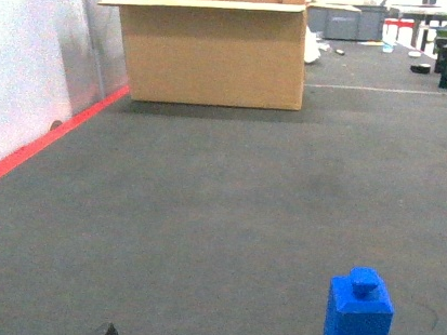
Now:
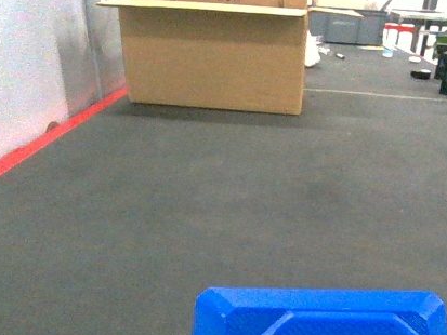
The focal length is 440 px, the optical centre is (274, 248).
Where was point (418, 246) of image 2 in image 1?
[417, 235]
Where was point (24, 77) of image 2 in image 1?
[27, 76]
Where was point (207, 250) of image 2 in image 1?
[210, 241]
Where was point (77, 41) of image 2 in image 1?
[79, 41]
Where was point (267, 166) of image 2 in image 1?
[268, 160]
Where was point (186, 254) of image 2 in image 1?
[190, 245]
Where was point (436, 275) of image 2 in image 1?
[435, 261]
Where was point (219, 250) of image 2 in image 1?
[222, 240]
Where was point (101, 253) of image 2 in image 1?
[106, 245]
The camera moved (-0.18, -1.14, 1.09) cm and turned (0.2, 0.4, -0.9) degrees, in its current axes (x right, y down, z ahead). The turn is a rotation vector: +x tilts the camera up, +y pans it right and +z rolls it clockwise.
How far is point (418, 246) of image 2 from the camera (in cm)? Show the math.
In image 1: (417, 235)
Lens distortion: small
With the camera's turn undone = (417, 235) rotated by (-0.2, -0.4, 0.9) degrees = (414, 239)
Disparity in y = 239 - 246 = -7 px, too small to triangulate
Depth ≈ 58.4 cm
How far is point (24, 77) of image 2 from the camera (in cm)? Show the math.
In image 1: (27, 76)
Lens distortion: small
With the camera's turn undone = (27, 76) rotated by (-0.2, -0.4, 0.9) degrees = (26, 73)
Disparity in y = 73 - 77 = -4 px, too small to triangulate
Depth ≈ 84.8 cm
